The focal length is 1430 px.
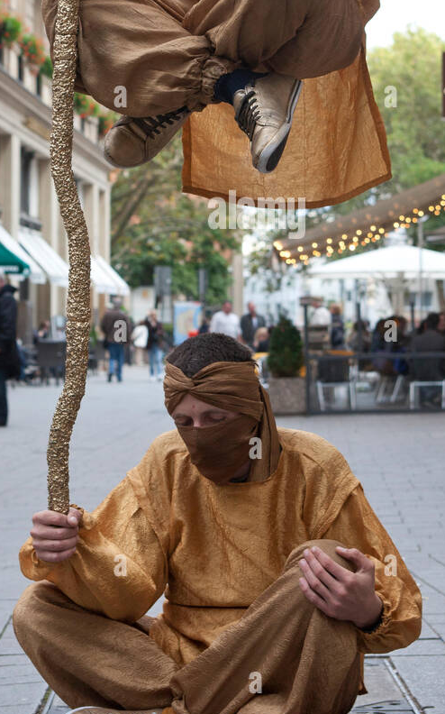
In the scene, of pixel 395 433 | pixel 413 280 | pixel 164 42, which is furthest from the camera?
pixel 413 280

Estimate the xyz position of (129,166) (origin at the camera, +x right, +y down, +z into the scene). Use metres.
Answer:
(-0.25, -0.52, 3.87)

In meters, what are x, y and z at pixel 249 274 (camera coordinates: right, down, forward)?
(1.35, -4.18, 72.50)

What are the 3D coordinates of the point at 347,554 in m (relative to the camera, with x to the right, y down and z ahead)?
(0.33, 0.52, 3.84)

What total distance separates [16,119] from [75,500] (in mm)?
28329

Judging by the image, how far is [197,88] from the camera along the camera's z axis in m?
3.49

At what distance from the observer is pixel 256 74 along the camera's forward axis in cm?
351

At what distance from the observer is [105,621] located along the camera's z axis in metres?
4.09

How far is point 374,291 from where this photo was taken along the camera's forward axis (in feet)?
148

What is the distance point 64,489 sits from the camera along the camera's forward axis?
364 centimetres

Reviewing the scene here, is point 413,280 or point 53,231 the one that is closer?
point 413,280

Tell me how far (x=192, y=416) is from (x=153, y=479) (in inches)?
14.1

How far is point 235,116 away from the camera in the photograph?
3541mm

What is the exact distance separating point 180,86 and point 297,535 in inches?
54.5

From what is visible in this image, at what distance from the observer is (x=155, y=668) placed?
413cm

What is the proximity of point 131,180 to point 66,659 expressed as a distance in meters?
51.3

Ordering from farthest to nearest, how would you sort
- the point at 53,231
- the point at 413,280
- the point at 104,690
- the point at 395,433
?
1. the point at 53,231
2. the point at 413,280
3. the point at 395,433
4. the point at 104,690

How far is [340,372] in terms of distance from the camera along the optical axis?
19890 mm

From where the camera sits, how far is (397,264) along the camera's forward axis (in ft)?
84.5

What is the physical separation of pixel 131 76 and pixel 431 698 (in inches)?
96.7

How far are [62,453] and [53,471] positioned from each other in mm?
54
